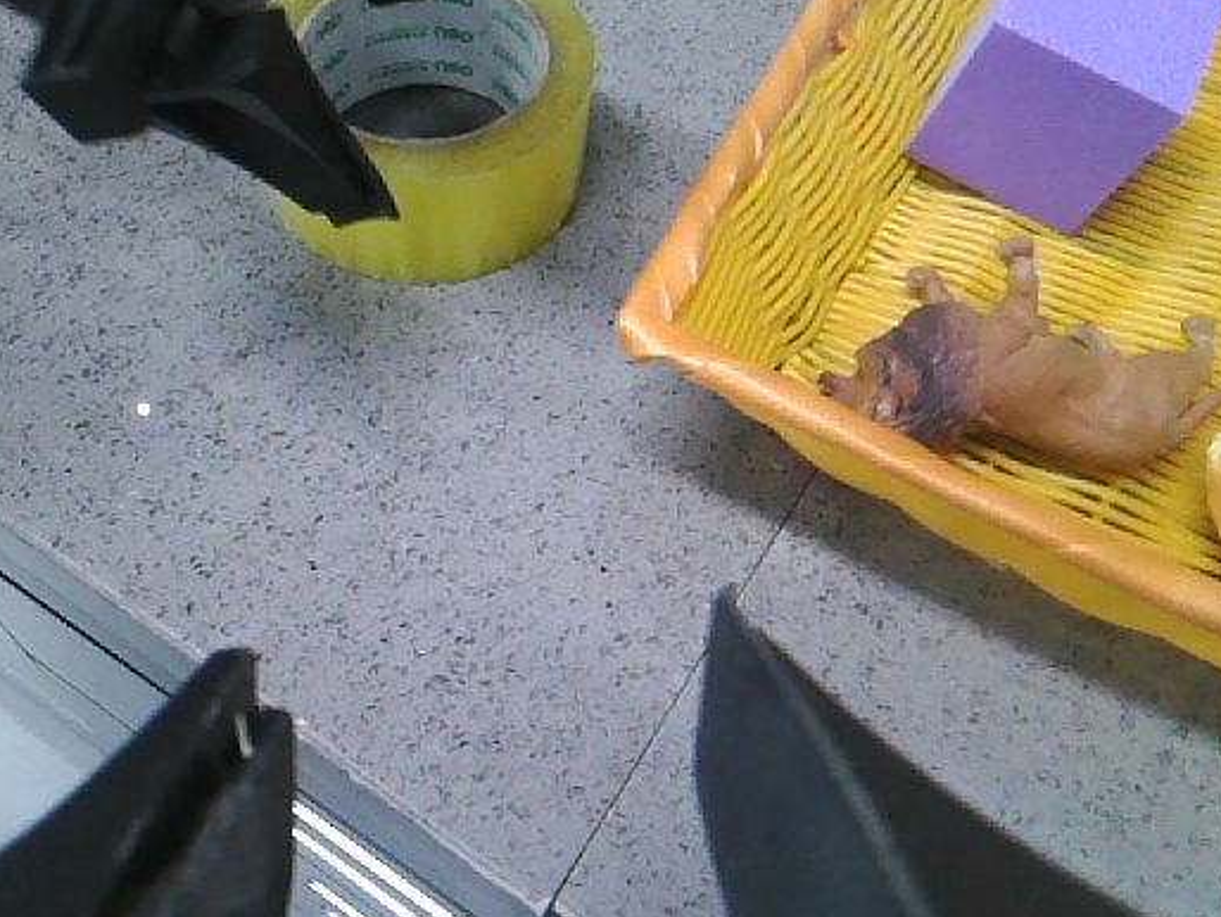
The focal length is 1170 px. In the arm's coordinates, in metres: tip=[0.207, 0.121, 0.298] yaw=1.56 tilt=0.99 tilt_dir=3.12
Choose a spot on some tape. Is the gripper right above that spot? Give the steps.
Tape: pixel (488, 186)
Where the gripper would land: below the image
Gap right in the image: about 0.005 m
Gap up in the image: about 0.215 m
Image right, in the arm's axes = (cos(yaw), sin(yaw)) = (cos(1.56), sin(1.56)) = (0.011, 1.000)
Image up, in the arm's axes = (-sin(yaw), cos(yaw)) = (-1.000, 0.011)
Move = gap right * image right + gap up * image up = 0.005 * (0.011, 1.000) + 0.215 * (-1.000, 0.011) = (-0.215, 0.007) m
Goal = tip + move = (0.207, 0.121) + (-0.215, 0.007) = (-0.008, 0.128) m
Length of the move = sqrt((-0.215)^2 + 0.007^2) = 0.215 m
Lined up (within 0.02 m)? 0.215 >= 0.02, so no
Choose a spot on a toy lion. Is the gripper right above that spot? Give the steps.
Toy lion: pixel (1044, 374)
Where the gripper would land: below the image
Gap right in the image: about 0.151 m
Gap up in the image: about 0.148 m
Image right, in the arm's axes = (cos(yaw), sin(yaw)) = (cos(1.56), sin(1.56)) = (0.011, 1.000)
Image up, in the arm's axes = (-sin(yaw), cos(yaw)) = (-1.000, 0.011)
Move = gap right * image right + gap up * image up = 0.151 * (0.011, 1.000) + 0.148 * (-1.000, 0.011) = (-0.146, 0.153) m
Goal = tip + move = (0.207, 0.121) + (-0.146, 0.153) = (0.061, 0.274) m
Length of the move = sqrt((-0.146)^2 + 0.153^2) = 0.211 m
Lined up (within 0.02 m)? 0.211 >= 0.02, so no
